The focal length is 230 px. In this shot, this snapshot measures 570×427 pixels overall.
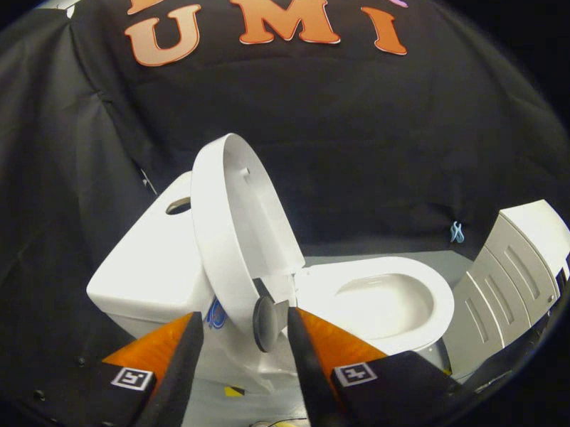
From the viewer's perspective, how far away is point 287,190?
1.097 meters

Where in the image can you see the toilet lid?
(238, 235)

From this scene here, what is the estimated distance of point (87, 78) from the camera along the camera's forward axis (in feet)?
1.782

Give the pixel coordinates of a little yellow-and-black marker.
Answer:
[233,391]

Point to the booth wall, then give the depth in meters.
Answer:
(281, 114), 0.849 meters

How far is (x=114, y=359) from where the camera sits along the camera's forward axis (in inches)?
2.58

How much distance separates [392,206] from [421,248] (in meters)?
0.525

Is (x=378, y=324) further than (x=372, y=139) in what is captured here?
No

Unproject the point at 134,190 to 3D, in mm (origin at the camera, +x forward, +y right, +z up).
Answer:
(873, -660, 125)

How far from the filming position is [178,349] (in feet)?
0.293

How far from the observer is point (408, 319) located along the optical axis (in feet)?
1.533

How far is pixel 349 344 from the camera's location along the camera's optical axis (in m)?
0.100

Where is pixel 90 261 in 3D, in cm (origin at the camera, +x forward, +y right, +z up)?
(69.4, -78.8, -22.2)

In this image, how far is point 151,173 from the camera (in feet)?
3.222

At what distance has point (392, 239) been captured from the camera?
131.8 cm

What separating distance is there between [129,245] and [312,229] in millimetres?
1096

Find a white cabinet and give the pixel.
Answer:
(523, 271)

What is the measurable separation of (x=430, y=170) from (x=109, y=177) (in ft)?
4.868

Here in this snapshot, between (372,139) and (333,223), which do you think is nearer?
(372,139)

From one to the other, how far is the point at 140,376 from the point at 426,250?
169.2cm

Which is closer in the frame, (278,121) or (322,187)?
(278,121)
